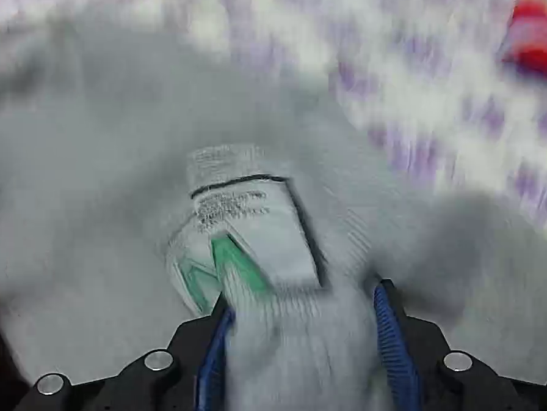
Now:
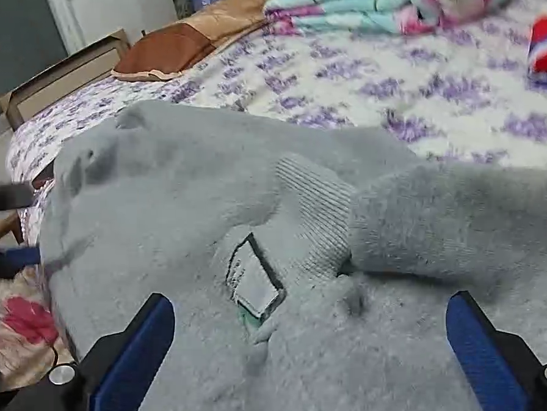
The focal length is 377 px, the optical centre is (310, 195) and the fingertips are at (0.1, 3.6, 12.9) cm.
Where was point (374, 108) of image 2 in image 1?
[326, 56]
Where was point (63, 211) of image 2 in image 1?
out of view
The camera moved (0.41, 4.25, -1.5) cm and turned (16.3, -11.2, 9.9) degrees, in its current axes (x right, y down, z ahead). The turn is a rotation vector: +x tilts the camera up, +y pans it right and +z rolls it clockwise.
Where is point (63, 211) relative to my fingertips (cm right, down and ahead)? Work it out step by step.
In image 1: out of view, so can't triangulate
Depth by eye ≈ 26.0 cm
Right of the camera ≈ -20.2 cm
Down from the camera ≈ 1.4 cm
From the fingertips = (right, down, depth) - fingertips = (-20.2, 1.4, 26.0) - (0.1, 3.6, 12.9) = (-20.3, -2.2, 13.1) cm
Between the fingers? no
